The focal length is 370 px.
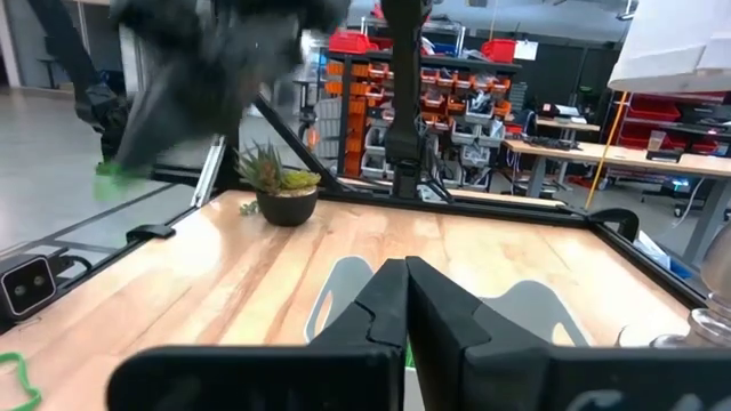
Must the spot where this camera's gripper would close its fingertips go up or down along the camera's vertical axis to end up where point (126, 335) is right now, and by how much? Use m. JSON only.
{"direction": "down", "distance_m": 0.097}

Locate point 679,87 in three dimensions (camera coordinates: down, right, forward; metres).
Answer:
(-0.074, 0.193, 0.227)

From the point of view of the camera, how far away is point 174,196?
2.212ft

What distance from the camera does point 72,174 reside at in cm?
320.6

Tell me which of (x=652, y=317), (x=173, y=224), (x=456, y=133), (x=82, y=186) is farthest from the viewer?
(x=82, y=186)

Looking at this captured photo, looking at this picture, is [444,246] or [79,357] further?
[444,246]

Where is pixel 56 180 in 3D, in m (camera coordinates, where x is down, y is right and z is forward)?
(-0.216, -2.567, 3.018)

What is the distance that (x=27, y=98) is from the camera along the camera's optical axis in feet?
15.487

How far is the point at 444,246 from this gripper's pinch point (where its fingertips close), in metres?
0.484

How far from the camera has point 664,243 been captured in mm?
2697

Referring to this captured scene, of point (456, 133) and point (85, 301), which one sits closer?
point (85, 301)

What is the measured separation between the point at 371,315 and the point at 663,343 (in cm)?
38.0

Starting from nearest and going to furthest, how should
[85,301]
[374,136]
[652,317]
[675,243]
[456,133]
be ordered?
[85,301], [652,317], [456,133], [374,136], [675,243]

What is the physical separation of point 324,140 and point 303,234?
2.258 m

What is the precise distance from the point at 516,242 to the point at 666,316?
218 millimetres

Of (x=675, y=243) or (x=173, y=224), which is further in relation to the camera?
(x=675, y=243)

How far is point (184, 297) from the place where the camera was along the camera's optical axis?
0.391 meters

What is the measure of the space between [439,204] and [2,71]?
628.8cm

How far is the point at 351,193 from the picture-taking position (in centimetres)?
72.9

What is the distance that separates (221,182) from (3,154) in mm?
4237

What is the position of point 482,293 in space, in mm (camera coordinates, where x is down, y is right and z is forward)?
(107, 142, 455)

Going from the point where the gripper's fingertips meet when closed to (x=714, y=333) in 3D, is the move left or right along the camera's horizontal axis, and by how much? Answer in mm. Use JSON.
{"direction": "right", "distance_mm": 262}

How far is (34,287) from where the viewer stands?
0.342m

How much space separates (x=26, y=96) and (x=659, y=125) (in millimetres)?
7308

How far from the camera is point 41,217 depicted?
239.4 cm

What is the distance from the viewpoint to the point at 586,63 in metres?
3.525

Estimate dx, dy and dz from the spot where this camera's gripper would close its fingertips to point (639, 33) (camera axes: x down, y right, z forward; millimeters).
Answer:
(-140, 179, 146)
